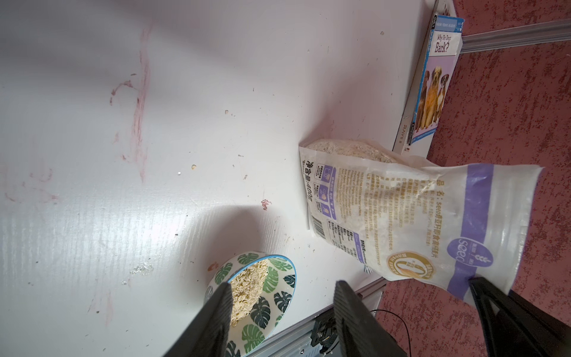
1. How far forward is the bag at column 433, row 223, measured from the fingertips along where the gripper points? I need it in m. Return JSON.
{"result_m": 0.081}
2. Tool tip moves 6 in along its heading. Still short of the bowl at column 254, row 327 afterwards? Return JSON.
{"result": false}
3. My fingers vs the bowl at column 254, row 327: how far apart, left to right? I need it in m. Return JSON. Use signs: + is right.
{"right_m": -0.036}
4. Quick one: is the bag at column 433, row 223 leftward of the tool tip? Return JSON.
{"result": false}
